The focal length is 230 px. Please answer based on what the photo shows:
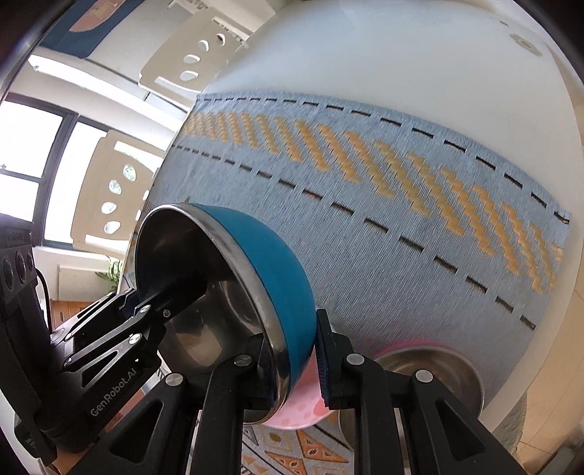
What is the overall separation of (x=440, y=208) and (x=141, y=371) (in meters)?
0.265

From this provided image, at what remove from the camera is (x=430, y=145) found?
188mm

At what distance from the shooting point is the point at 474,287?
0.158 meters

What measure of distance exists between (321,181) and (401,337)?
189 mm

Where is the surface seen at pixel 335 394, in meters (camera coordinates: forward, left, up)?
(0.065, -0.015, -0.048)

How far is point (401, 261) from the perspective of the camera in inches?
7.75

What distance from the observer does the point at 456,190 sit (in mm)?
173

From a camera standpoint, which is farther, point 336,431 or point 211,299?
point 336,431

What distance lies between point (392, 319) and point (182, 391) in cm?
19.0

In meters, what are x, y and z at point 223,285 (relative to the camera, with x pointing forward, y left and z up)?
(0.164, 0.053, -0.024)

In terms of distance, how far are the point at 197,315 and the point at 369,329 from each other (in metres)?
0.159

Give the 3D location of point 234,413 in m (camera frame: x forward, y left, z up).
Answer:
(0.054, 0.018, -0.048)

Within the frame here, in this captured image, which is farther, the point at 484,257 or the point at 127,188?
the point at 127,188

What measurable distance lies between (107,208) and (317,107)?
0.631 m

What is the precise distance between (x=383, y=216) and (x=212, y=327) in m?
0.188

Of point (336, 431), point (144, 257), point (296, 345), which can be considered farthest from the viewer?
point (336, 431)

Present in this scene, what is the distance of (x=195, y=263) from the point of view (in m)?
0.154

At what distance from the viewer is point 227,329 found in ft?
0.537

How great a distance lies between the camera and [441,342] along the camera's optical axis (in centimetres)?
16.6

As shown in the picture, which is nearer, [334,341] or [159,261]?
[334,341]

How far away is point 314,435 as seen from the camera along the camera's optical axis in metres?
0.206

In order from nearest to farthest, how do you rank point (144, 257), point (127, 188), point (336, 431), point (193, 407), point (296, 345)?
point (193, 407), point (296, 345), point (144, 257), point (336, 431), point (127, 188)

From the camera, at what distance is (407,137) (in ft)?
0.659
